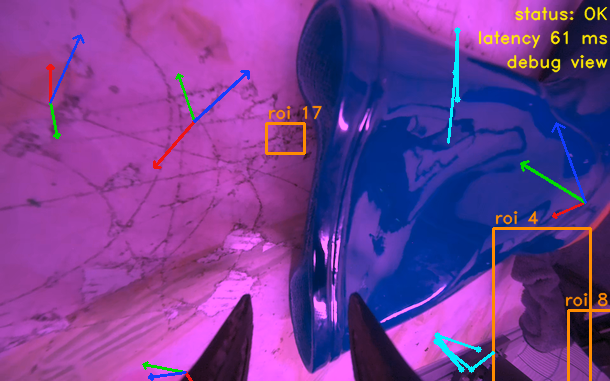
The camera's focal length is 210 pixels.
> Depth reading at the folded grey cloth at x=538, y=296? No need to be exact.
26cm, roughly.
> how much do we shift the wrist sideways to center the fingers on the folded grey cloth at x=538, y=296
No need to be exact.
Roughly 29cm right.
